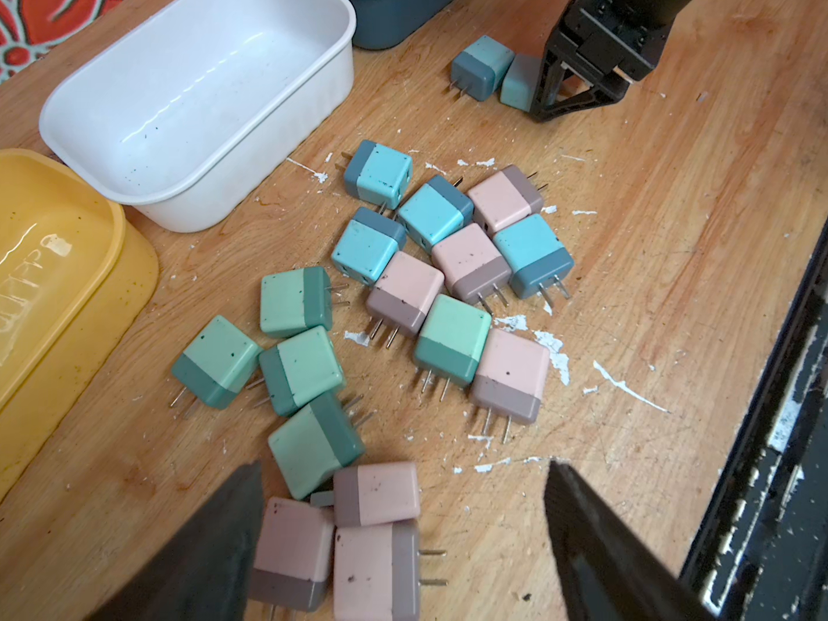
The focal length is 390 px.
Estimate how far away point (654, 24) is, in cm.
26.1
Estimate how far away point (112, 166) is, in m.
0.35
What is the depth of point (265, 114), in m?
0.29
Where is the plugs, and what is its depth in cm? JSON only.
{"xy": [468, 261], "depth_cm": 27.5}
